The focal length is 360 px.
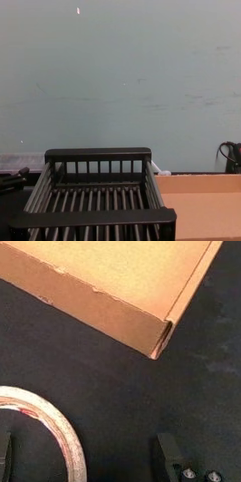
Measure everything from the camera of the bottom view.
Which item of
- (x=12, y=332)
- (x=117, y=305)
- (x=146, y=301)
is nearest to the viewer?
(x=117, y=305)

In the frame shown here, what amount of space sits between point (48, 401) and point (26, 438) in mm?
23

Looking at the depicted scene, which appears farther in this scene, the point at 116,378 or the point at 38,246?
the point at 38,246

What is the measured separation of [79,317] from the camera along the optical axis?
223 millimetres

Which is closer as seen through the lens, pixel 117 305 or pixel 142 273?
pixel 117 305

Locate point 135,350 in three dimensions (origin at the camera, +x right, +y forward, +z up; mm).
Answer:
(9, 222, 7)

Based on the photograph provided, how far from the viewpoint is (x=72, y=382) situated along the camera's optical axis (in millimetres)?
205

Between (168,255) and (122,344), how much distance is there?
0.09 meters

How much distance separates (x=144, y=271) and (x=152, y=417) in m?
0.11

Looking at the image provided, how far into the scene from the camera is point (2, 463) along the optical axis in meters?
0.16

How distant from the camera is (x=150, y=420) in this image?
20.3 centimetres

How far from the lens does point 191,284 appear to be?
0.20 meters

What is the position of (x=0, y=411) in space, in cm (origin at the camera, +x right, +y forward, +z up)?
(-6.6, 19.1, -2.8)

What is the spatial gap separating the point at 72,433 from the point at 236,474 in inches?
3.42

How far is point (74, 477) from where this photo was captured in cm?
17.8

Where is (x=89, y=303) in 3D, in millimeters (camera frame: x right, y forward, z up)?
(-18, 205, 33)

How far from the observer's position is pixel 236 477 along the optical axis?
7.70 inches

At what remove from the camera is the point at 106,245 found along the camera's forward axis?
260mm

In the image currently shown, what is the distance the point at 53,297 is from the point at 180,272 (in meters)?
0.10

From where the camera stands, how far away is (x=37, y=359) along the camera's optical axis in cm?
20.9

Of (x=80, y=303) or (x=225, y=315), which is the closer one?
(x=80, y=303)

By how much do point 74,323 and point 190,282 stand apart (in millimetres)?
74

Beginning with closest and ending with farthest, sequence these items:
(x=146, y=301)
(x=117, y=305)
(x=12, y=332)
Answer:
(x=117, y=305) < (x=12, y=332) < (x=146, y=301)
